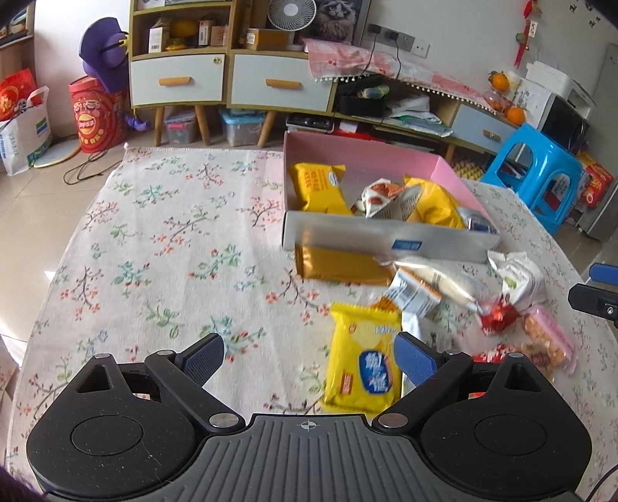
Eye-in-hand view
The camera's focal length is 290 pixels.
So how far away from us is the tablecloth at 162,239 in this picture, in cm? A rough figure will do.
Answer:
About 26 centimetres.
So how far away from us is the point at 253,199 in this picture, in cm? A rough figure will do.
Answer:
About 32 centimetres.
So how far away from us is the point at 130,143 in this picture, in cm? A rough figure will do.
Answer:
About 100 centimetres.
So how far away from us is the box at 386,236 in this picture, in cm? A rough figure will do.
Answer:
About 27 centimetres.
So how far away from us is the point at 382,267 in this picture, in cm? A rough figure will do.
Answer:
About 27 centimetres.
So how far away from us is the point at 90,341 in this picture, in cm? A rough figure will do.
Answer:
About 18 centimetres.
